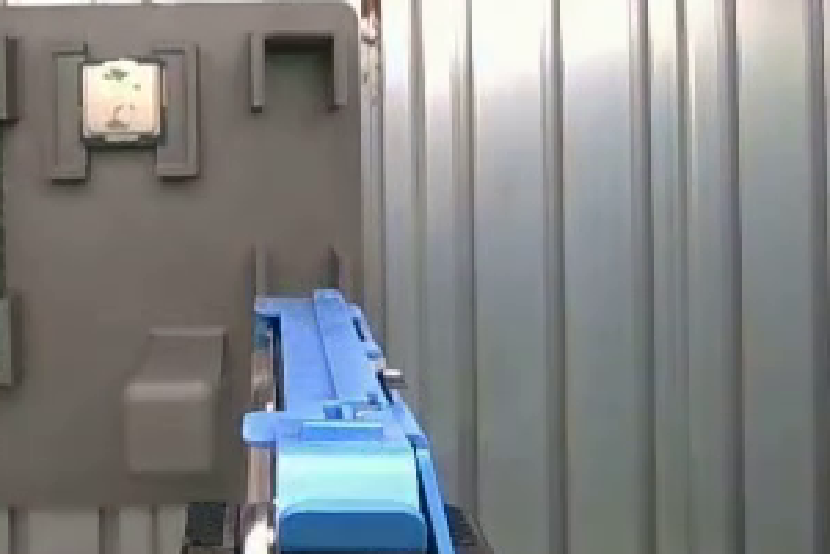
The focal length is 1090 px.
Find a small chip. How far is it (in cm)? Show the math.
Location: (122, 89)
Endpoints: (122, 62), (122, 144)
Size in pixels = 144 - 62 = 82 px
Real size ≈ 3.5 cm
Distance = focal length · real size / size in pixels = 1090 · 3.5 / 82 = 46.5 cm
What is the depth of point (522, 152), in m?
0.480
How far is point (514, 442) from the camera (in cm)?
47.8
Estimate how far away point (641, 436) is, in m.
0.478
